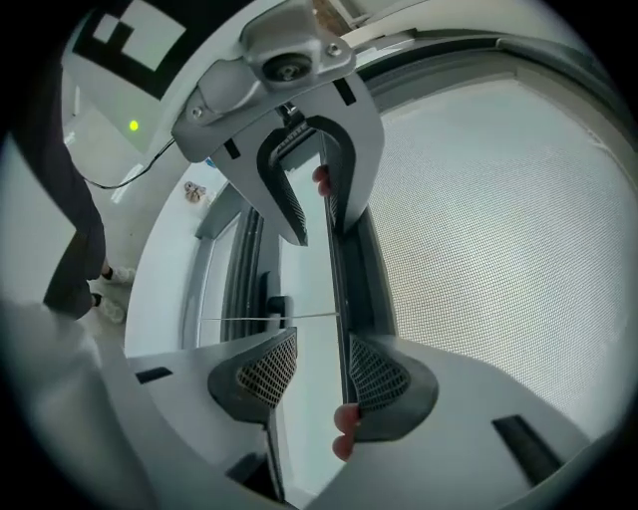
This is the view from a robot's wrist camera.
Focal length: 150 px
Input: Check whether the distance from the camera to the spot at pixel (378, 315) exceeds 4 cm.
Output: Yes.
Input: Compare the depth of the spot at pixel (204, 151) and the spot at pixel (212, 327). Which is farther?
Output: The spot at pixel (212, 327) is further.
Input: Estimate the distance between the camera and the spot at pixel (245, 154).
Output: The camera is 6.8 cm from the spot at pixel (245, 154).
Input: Distance of the spot at pixel (212, 327) relative to the spot at pixel (245, 154)?
Output: I get 73.0 cm.
